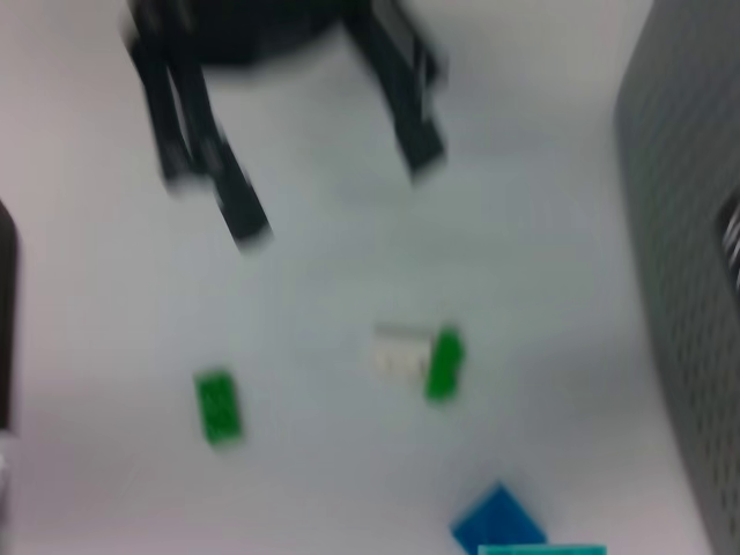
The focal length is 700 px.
camera depth of the spot at column 334, row 390:
13.5in
depth to the spot at column 337, row 500:
12.9in
estimated 3D distance, the spot at column 176, row 482 to the spot at column 542, row 324:
7.6in
the spot at column 402, row 211 depth estimate:
14.7in
camera-to-spot at column 565, row 171 distance:
14.9in
the spot at column 542, row 324 range from camera:
13.8in
